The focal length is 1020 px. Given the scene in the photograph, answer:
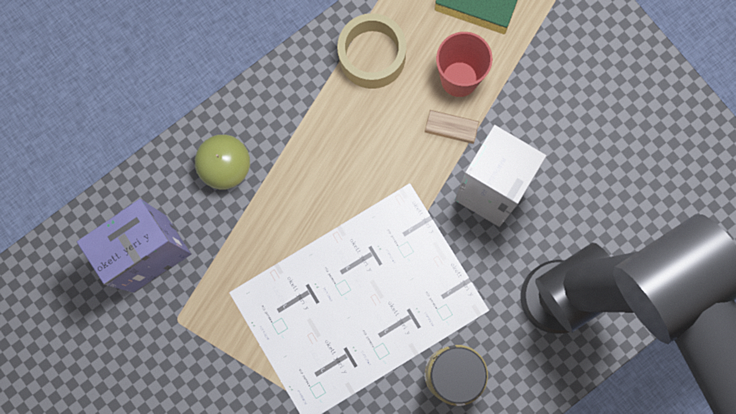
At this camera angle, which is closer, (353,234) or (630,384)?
(353,234)

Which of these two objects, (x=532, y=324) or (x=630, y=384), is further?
(x=630, y=384)

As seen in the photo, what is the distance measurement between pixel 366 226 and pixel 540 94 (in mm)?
315

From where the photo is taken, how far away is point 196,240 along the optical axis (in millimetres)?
1441

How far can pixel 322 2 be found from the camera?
2.216m

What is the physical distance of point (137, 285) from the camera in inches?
55.09

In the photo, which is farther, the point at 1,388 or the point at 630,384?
the point at 630,384

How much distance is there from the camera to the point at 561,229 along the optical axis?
4.697 ft

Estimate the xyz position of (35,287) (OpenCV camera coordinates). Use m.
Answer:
(-0.469, 0.114, 1.436)

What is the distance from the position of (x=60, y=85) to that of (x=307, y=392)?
43.93 inches

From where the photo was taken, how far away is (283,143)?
146.0 cm

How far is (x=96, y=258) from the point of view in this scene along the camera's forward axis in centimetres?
128.2

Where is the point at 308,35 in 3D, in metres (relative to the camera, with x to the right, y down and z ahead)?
(-0.087, -0.250, 1.483)

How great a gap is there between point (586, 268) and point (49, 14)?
1.539m

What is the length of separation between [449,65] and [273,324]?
447 mm

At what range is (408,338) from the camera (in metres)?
1.412

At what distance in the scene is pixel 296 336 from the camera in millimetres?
1416

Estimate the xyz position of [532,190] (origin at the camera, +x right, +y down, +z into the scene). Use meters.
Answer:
(0.233, -0.023, 1.441)

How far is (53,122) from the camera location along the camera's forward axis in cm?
218.9

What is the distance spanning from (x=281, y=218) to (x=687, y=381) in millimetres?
1056

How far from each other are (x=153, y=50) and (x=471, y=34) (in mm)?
1037
